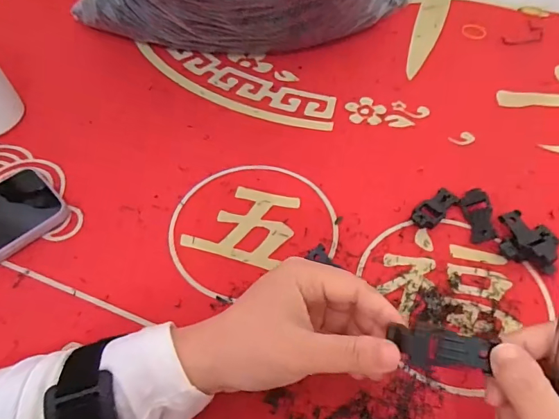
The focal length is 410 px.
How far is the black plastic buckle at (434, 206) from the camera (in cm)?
35.4
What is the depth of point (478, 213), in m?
0.343
